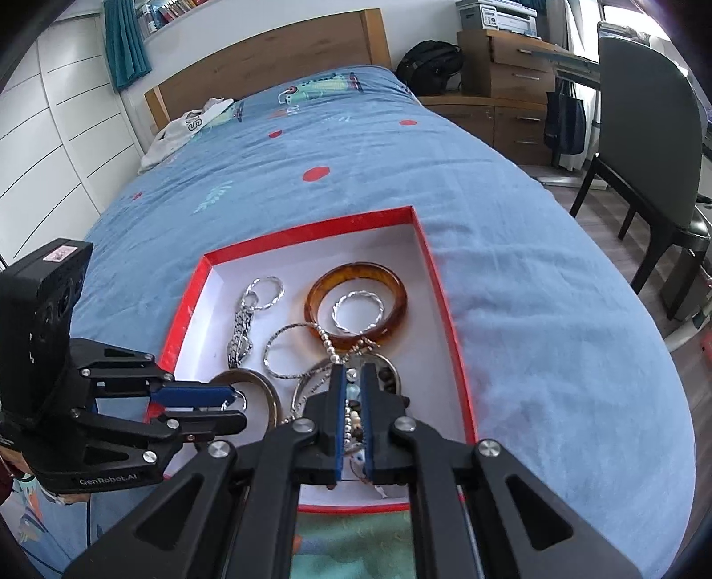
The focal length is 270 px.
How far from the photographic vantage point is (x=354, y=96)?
0.87 m

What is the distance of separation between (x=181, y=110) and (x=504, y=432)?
2.08 metres

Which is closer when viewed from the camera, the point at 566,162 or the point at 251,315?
the point at 251,315

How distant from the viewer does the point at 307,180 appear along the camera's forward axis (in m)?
0.38

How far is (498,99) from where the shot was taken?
3.303ft

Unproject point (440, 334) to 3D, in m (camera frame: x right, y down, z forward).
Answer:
(0.055, 0.021, 0.164)

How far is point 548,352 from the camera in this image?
0.14 meters

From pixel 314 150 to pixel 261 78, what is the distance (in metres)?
1.30

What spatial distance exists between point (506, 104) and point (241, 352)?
1.66 m

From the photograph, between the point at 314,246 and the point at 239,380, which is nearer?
the point at 239,380

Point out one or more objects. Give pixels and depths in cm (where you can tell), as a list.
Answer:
- black chair [645, 147]
- blue patterned bedspread [356, 169]: 36.4 cm
- wooden headboard [266, 67]
- box [435, 287]: 16.3 cm
- dark bag [427, 60]

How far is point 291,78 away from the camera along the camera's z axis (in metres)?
1.17

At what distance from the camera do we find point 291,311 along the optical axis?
21.9cm

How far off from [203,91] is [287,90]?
719mm

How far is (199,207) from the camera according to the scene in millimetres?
412

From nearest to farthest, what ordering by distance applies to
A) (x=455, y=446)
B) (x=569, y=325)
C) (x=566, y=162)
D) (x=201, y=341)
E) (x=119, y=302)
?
(x=455, y=446)
(x=569, y=325)
(x=201, y=341)
(x=119, y=302)
(x=566, y=162)

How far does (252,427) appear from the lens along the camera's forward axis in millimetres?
160

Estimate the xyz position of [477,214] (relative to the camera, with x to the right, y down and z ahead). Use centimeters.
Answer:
(12.8, -8.8, 24.8)
